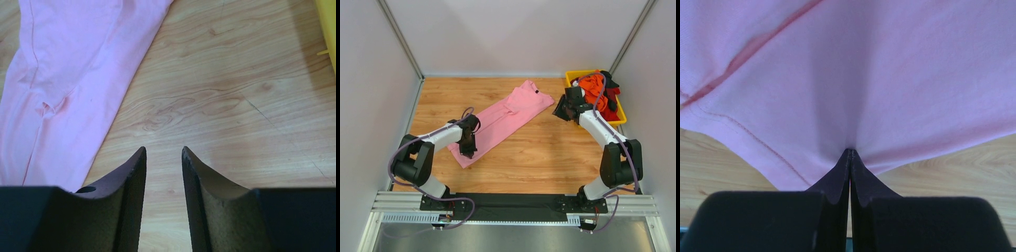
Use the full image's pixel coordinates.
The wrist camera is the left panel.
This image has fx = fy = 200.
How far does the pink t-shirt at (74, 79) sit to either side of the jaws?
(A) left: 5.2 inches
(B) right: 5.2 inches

(A)

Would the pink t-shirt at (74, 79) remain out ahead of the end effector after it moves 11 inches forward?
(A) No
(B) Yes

(A)

